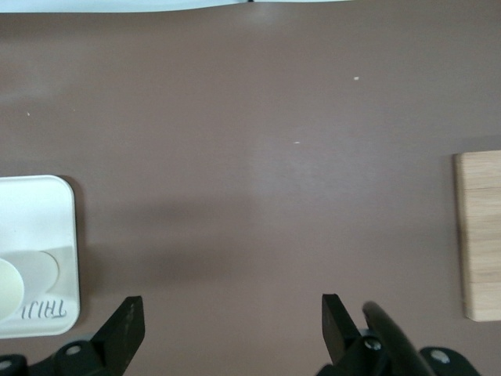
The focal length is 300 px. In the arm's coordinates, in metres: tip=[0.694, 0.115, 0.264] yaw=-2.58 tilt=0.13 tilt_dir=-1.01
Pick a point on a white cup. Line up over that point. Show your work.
White cup: pixel (28, 272)
Where the gripper would land: (243, 234)
Offset right in the image ≈ -0.255 m
Offset up in the image ≈ -0.032 m
Image right, in the arm's axes = (cos(yaw), sin(yaw)) = (cos(-2.58), sin(-2.58)) = (-0.846, -0.533)
Image up, in the arm's axes = (-sin(yaw), cos(yaw)) = (0.533, -0.846)
Move = offset right * image right + offset up * image up = -0.255 * (-0.846, -0.533) + (-0.032) * (0.533, -0.846) = (0.199, 0.163) m
New position = tip + move = (0.694, 0.115) + (0.199, 0.163) = (0.893, 0.278) m
Distance to move = sqrt(0.199^2 + 0.163^2) = 0.257 m
Lined up to begin with (within 0.02 m)? 0.257 >= 0.02, so no
